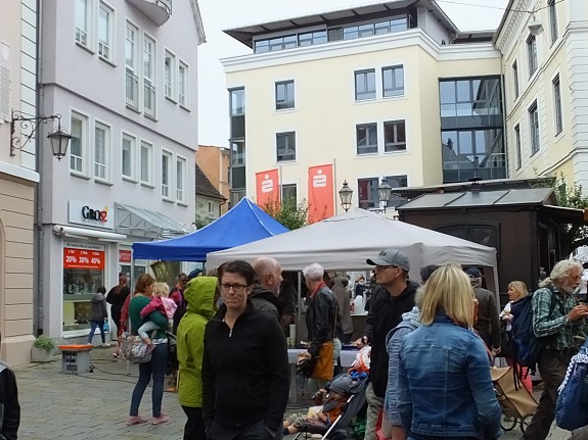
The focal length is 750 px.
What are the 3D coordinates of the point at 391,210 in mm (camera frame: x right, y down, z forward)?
(5627, -531, 43211)

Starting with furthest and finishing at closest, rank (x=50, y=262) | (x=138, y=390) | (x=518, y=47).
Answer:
(x=518, y=47) → (x=50, y=262) → (x=138, y=390)

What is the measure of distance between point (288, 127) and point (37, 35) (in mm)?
31771

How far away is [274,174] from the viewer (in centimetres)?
4024

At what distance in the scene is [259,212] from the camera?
14.5 m

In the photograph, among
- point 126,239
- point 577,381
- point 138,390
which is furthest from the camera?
point 126,239

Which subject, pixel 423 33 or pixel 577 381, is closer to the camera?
pixel 577 381

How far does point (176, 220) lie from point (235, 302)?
22.8 m

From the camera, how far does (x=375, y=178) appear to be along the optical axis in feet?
156

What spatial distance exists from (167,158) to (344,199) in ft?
25.5

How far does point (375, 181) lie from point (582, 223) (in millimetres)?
32407

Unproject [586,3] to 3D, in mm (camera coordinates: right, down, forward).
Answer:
(10416, -7719, 26605)

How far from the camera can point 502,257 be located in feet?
46.0

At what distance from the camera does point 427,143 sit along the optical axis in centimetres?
4667

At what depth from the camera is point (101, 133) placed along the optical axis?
861 inches

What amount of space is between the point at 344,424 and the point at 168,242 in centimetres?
765

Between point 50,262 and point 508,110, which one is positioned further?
point 508,110

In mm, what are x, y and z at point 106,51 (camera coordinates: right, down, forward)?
(-5539, -4994, 22137)

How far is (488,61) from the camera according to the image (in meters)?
47.0

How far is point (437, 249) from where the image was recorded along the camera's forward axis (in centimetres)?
999

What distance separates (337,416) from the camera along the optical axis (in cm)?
764

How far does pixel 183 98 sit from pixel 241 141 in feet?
82.8

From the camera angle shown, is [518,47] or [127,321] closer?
[127,321]
